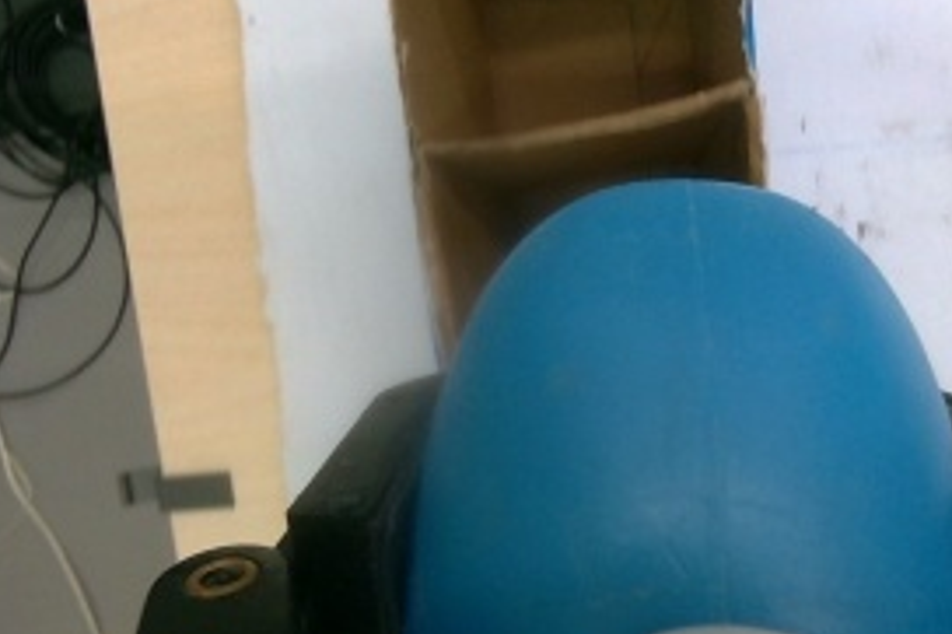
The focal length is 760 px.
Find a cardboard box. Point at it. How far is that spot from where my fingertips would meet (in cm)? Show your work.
Where the fingertips would meet: at (653, 430), depth ≈ 11.4 cm
Cardboard box: at (575, 68), depth ≈ 36.7 cm
Ahead = object depth - fingertip depth = 36.7 - 11.4 = 25.3 cm
Right of the fingertips ≈ -1.6 cm
Down from the fingertips ≈ -15.8 cm
Distance = sqrt(ahead^2 + right^2 + down^2) = sqrt(25.3^2 + (-1.6)^2 + (-15.8)^2) = 29.9 cm
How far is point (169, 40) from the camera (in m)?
0.406
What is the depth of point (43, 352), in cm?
113.5
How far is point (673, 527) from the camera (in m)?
0.066
